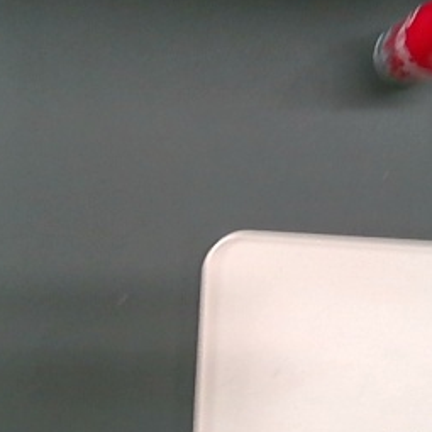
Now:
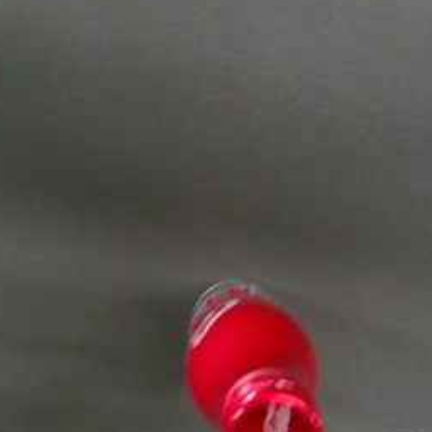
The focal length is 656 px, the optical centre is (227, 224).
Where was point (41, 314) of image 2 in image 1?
[276, 65]
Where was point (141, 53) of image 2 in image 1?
out of view
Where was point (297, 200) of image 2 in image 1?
out of view
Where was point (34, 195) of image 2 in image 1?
out of view
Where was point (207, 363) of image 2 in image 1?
[420, 24]
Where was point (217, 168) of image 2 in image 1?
out of view
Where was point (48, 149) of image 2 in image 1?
out of view
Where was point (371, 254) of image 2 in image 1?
out of view
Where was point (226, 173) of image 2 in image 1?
out of view
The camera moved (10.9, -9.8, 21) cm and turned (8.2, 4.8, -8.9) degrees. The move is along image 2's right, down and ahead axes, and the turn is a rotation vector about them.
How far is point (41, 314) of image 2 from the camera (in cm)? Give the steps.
Match in image 1: (276, 65)
Lens distortion: small
Corrected for the turn = (276, 65) rotated by (-8.2, -4.8, 8.9) degrees = (237, 167)
Parallax in x = 237 - 41 = 196 px
Pixels from centre = 237 - 227 = 10 px
Depth = (focal length · move right - pixels from centre · move ahead) / parallax = (656 · 10.9 - 10 · 21) / 196 = (7150.4 - 210) / 196 = 6940.4 / 196 = 35.4 cm
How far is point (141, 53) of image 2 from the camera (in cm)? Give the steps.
Match in image 1: out of view, so can't triangulate
Depth by eye ≈ 35.7 cm
